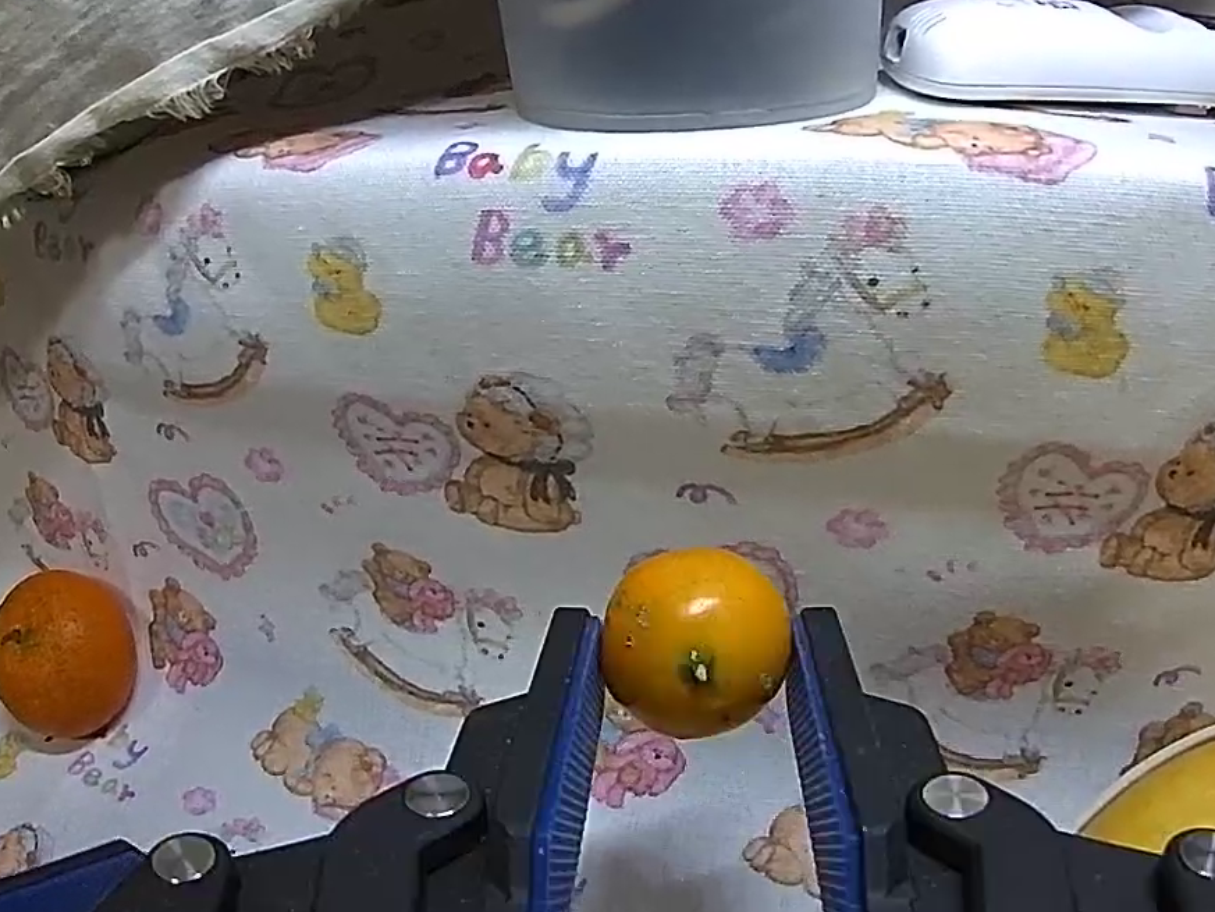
To switch this shot from landscape to portrait, suppose you rotate it a quarter turn to the right, clockwise. Would the white remote then sit above or below the small orange fruit located at (696, 641)?
A: below B: above
=> A
To hide the white remote, which half of the photo should you cover, the right or left?
A: left B: right
=> B
If y coordinates were measured upward from the bottom edge of the photo, which of the small orange fruit located at (696, 641) or the white remote would have the smaller y?
A: the white remote B: the small orange fruit
=> B
